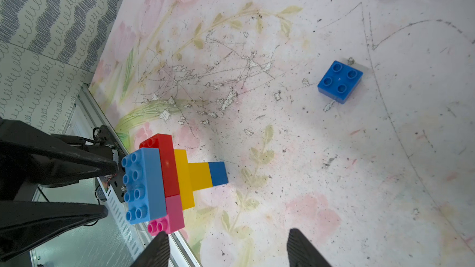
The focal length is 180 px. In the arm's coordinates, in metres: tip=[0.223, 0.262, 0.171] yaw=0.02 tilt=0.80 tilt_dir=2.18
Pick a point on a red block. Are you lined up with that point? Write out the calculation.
Red block: at (165, 180)
Spot straight below the gripper: (289, 200)
Gap right in the picture ≈ -0.093 m
Gap up in the picture ≈ 0.024 m
Picture right, in the arm's axes = (cos(yaw), sin(yaw)) = (cos(0.02), sin(0.02)) = (1.000, 0.020)
Picture up, in the arm's axes = (-sin(yaw), cos(yaw)) = (-0.020, 1.000)
Move = gap right × picture right + gap up × picture up = -0.093 × (1.000, 0.020) + 0.024 × (-0.020, 1.000) = (-0.093, 0.022) m
New position = tip + move = (0.223, 0.262) + (-0.093, 0.022) = (0.130, 0.284) m
Length of the move = √((-0.093)² + 0.022²) = 0.096 m
Lined up (within 0.02 m)? 0.096 ≥ 0.02, so no
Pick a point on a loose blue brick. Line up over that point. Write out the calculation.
Loose blue brick: at (339, 82)
Spot straight below the gripper: (289, 200)
Gap right in the picture ≈ 0.064 m
Gap up in the picture ≈ 0.123 m
Picture right, in the arm's axes = (cos(yaw), sin(yaw)) = (cos(0.02), sin(0.02)) = (1.000, 0.020)
Picture up, in the arm's axes = (-sin(yaw), cos(yaw)) = (-0.020, 1.000)
Move = gap right × picture right + gap up × picture up = 0.064 × (1.000, 0.020) + 0.123 × (-0.020, 1.000) = (0.062, 0.124) m
New position = tip + move = (0.223, 0.262) + (0.062, 0.124) = (0.285, 0.386) m
Length of the move = √(0.062² + 0.124²) = 0.139 m
Lined up before moving (within 0.02 m)? 0.139 ≥ 0.02, so no
